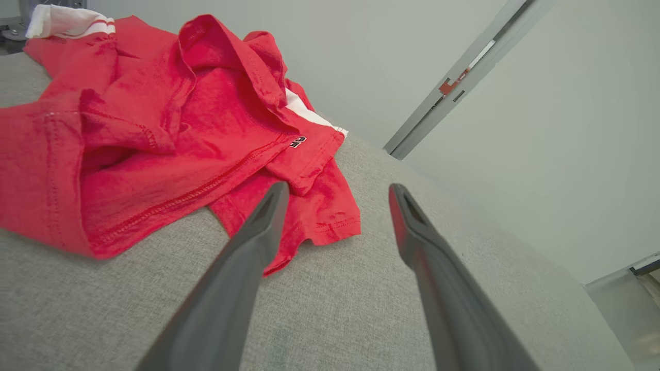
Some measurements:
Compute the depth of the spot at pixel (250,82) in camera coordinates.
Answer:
Somewhere near 258 mm.
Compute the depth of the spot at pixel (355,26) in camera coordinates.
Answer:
Somewhere near 610 mm.
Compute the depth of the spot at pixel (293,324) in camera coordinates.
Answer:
Somewhere near 179 mm.
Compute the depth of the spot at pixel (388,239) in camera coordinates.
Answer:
Somewhere near 284 mm.
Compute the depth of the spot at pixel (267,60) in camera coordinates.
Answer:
Somewhere near 267 mm.
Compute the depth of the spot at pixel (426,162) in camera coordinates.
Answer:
Somewhere near 794 mm.
